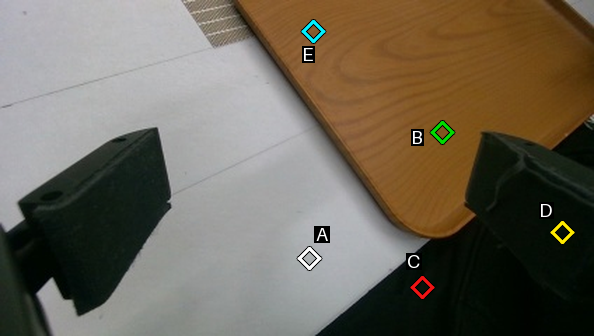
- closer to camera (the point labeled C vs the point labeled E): The point labeled C
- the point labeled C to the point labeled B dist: 0.121m
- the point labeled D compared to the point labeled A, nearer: The point labeled D
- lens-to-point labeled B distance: 0.238m
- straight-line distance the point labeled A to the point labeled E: 0.182m
